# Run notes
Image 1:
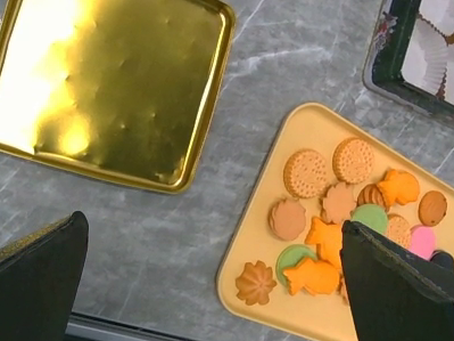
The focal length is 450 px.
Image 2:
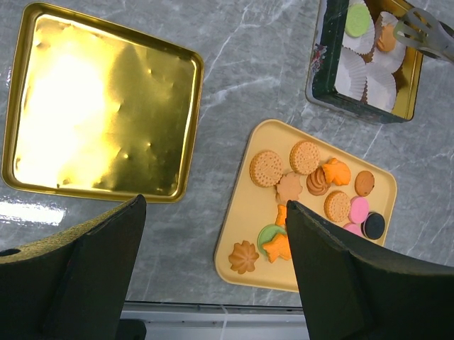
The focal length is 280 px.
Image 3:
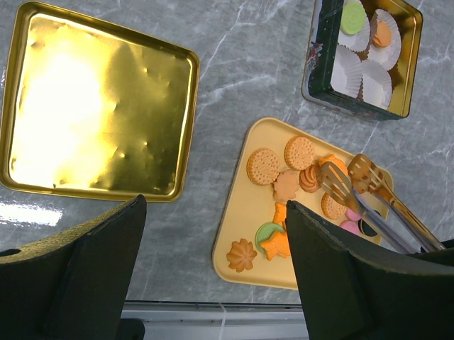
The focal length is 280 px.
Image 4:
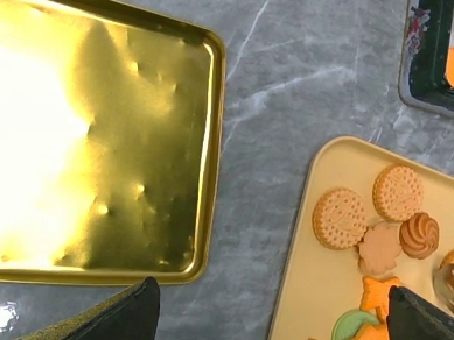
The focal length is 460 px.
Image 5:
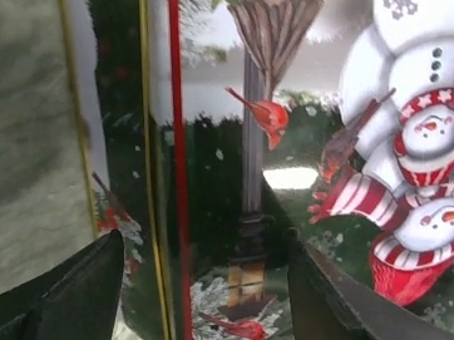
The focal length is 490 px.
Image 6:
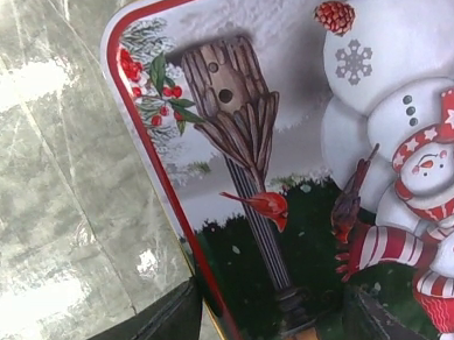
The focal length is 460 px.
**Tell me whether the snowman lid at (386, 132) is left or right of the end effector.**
right

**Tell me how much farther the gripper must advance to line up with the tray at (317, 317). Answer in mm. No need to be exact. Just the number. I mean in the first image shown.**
104

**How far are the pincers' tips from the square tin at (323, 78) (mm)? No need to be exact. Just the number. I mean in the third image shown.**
287

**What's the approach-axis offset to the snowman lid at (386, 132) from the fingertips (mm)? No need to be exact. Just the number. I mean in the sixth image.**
28

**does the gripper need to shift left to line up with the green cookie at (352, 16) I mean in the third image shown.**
no

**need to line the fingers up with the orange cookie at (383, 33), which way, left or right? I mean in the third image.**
right

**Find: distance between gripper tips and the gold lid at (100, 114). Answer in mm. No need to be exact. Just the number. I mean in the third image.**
202

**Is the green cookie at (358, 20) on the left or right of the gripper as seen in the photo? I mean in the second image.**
right

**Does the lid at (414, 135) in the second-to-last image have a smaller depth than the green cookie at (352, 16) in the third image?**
yes

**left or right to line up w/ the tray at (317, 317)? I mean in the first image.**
right

